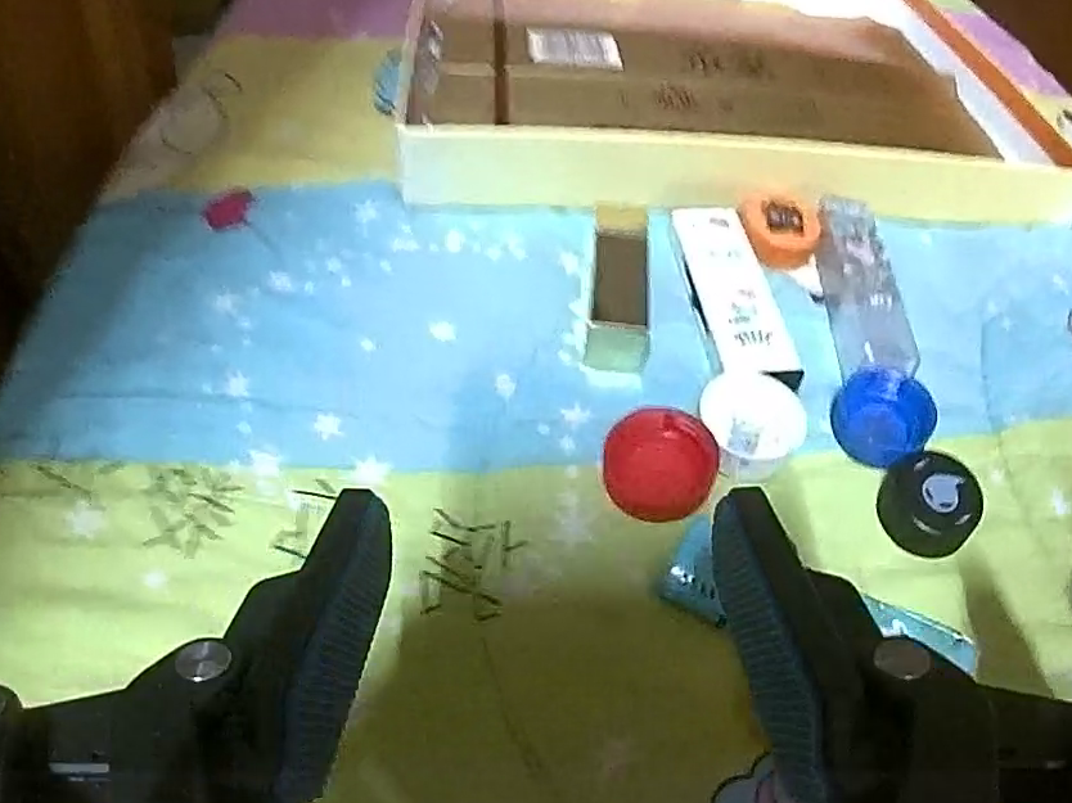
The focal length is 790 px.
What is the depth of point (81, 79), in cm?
26.8
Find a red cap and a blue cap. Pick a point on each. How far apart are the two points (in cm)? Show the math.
Red cap: at (661, 461), depth: about 19.7 cm
Blue cap: at (882, 415), depth: about 21.2 cm
Gap in the image plane: about 6.7 cm
Depth gap = 21.2 - 19.7 = 1.5 cm
Distance = sqrt(gap in the image plane^2 + depth gap^2) = sqrt(6.7^2 + 1.5^2) = 6.9 cm
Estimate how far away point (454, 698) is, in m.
0.16
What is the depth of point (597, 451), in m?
0.21
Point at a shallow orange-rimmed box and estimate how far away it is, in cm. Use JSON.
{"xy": [804, 50], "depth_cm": 39.8}
